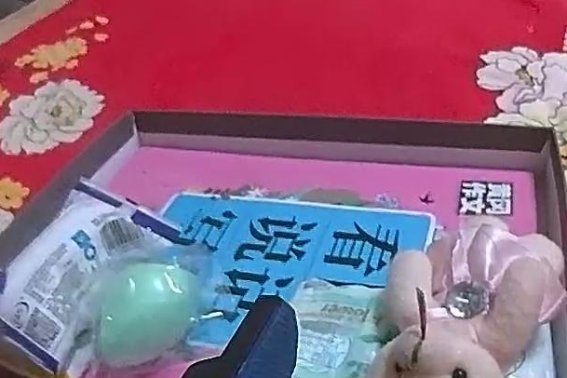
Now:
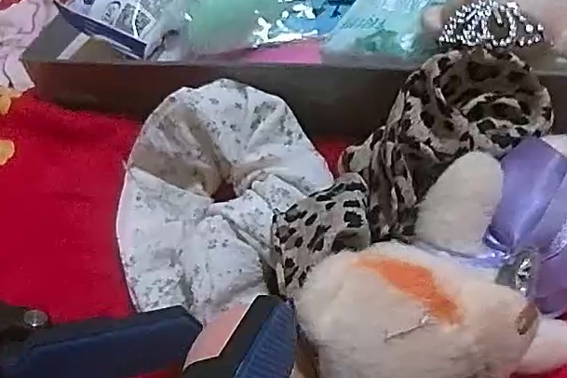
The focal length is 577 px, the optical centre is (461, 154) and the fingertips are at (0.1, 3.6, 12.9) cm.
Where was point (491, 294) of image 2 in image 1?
out of view
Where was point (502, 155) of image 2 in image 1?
out of view
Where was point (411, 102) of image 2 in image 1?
out of view
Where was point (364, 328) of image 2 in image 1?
out of view
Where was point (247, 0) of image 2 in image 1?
[157, 316]
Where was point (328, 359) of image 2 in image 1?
out of view
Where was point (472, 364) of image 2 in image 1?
out of view
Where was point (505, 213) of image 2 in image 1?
out of view
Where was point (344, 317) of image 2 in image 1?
out of view
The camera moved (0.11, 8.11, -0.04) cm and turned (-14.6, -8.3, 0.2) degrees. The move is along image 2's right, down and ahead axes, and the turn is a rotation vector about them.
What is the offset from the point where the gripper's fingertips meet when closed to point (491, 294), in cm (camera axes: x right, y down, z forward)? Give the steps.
Match in image 1: out of view, so can't triangulate
Depth: about 13.1 cm
Right of the camera = (x - centre x) * depth / focal length = (491 - 461) * 13.1 / 577 = 0.7 cm
Down from the camera = (y - centre y) * depth / focal length = (294 - 154) * 13.1 / 577 = 3.2 cm
Offset = (right, down, depth) - fingertips = (0.7, 3.2, 13.1) - (0.1, 3.6, 12.9) = (0.6, -0.4, 0.2) cm
Between the fingers? yes
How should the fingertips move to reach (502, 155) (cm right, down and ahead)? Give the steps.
Match in image 1: out of view, so can't triangulate
Depth: about 17.2 cm
Right of the camera = (x - centre x) * depth / focal length = (502 - 461) * 17.2 / 577 = 1.2 cm
Down from the camera = (y - centre y) * depth / focal length = (155 - 154) * 17.2 / 577 = 0.0 cm
Offset = (right, down, depth) - fingertips = (1.2, 0.0, 17.2) - (0.1, 3.6, 12.9) = (1.1, -3.6, 4.3) cm
Between the fingers? no
